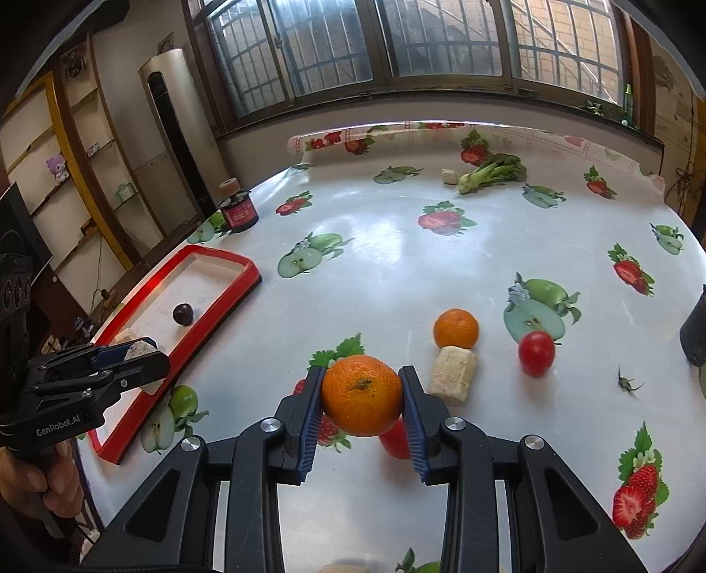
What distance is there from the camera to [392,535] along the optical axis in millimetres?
120

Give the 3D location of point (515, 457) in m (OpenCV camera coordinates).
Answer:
(0.045, 0.045, 0.060)

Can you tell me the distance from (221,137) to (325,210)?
1.971 m

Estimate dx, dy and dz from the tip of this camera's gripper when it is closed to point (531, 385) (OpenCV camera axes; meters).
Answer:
(0.126, 0.025, 0.037)

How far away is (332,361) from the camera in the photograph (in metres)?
0.219

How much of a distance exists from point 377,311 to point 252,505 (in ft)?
0.686

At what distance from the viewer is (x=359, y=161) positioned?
0.546 meters

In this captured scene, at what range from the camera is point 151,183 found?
1507 mm

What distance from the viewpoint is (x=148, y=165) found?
1441mm

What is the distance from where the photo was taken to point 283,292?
0.293 m

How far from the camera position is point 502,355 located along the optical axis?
0.189 meters

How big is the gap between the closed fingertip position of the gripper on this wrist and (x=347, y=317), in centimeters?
12.3

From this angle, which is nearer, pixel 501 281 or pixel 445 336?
pixel 445 336

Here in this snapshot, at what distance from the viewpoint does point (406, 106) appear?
103.7 centimetres

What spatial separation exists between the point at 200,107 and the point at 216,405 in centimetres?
213.5

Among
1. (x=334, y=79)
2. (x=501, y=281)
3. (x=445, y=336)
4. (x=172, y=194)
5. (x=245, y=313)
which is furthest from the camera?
(x=172, y=194)

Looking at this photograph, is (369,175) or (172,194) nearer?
(369,175)

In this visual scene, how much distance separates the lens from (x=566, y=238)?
26.3 centimetres

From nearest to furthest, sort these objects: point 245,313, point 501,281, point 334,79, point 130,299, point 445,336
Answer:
1. point 445,336
2. point 501,281
3. point 245,313
4. point 130,299
5. point 334,79

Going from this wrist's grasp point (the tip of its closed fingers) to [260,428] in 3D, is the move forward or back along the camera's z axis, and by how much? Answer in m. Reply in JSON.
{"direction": "back", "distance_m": 0.058}

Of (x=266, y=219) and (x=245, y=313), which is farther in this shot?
(x=266, y=219)

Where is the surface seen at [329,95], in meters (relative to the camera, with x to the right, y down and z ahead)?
(-0.179, -1.223, 1.243)

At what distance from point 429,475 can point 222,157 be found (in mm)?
2444

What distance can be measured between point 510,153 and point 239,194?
1.707ft

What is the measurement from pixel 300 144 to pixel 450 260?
0.457 metres

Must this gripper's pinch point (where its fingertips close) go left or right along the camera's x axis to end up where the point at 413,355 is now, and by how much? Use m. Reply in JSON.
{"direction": "right", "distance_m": 0.040}

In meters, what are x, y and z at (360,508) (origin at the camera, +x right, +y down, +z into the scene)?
(0.000, 0.130, 0.136)
